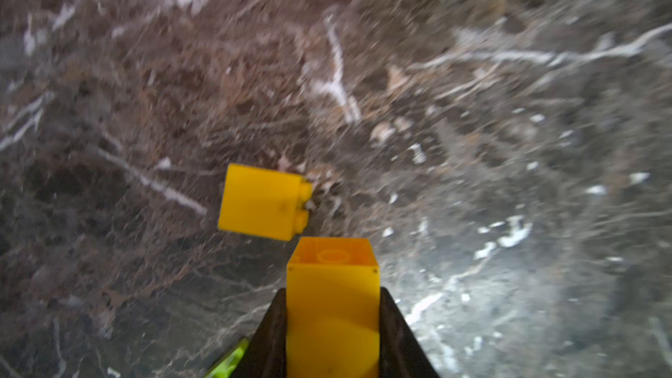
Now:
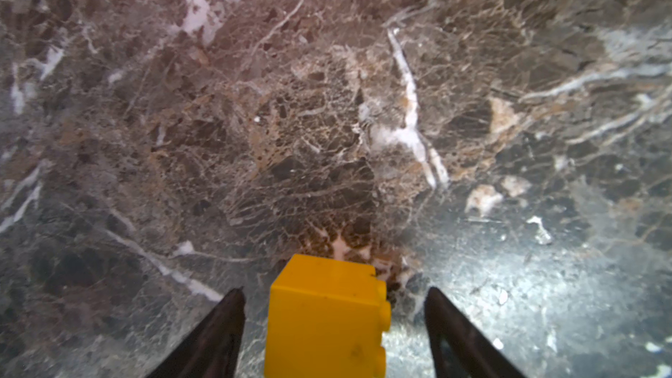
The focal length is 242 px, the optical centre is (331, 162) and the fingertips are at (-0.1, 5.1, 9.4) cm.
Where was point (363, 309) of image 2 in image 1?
[289, 180]
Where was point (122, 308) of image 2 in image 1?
[105, 211]
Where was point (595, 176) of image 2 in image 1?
[451, 119]
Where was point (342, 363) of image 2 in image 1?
[272, 215]
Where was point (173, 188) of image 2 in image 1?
[158, 117]
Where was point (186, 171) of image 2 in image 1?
[169, 105]
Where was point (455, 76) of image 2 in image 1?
[367, 50]
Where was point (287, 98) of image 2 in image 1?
[252, 57]
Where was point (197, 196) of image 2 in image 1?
[177, 124]
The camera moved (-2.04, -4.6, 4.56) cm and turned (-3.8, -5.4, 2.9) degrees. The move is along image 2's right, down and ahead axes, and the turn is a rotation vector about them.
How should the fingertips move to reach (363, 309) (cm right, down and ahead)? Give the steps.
In image 1: (289, 180)
Lens distortion: small
Without the rotation = (289, 180) rotated by (3.8, 5.4, -2.9) degrees = (313, 165)
Disparity in y = 165 - 309 = -144 px
Pixels from centre = 165 - 162 = 3 px
Depth = (focal length · move down - pixels from centre · move ahead) / disparity = (242 · (-4.6) - 3 · 4.56) / (-144) = (-1113.2 - 13.68) / (-144) = -1126.88 / (-144) = 7.8 cm
Right of the camera ≈ 1.0 cm
Down from the camera ≈ 4.4 cm
Offset = (right, down, depth) - fingertips = (1.0, 4.4, 7.8) - (-0.1, 5.1, 9.4) = (1.1, -0.7, -1.6) cm
Between the fingers? maybe
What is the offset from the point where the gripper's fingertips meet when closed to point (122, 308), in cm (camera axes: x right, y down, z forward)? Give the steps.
In image 1: (105, 211)
Lens distortion: small
Without the rotation = (105, 211) rotated by (3.8, 5.4, -2.9) degrees = (149, 201)
Disparity in y = 201 - 308 = -107 px
Pixels from centre = 201 - 162 = 39 px
Depth = (focal length · move down - pixels from centre · move ahead) / disparity = (242 · (-4.6) - 39 · 4.56) / (-107) = (-1113.2 - 177.84) / (-107) = -1291.04 / (-107) = 12.1 cm
Right of the camera ≈ -10.5 cm
Down from the camera ≈ 6.8 cm
Offset = (right, down, depth) - fingertips = (-10.5, 6.8, 12.1) - (-0.1, 5.1, 9.4) = (-10.4, 1.7, 2.7) cm
Between the fingers? no
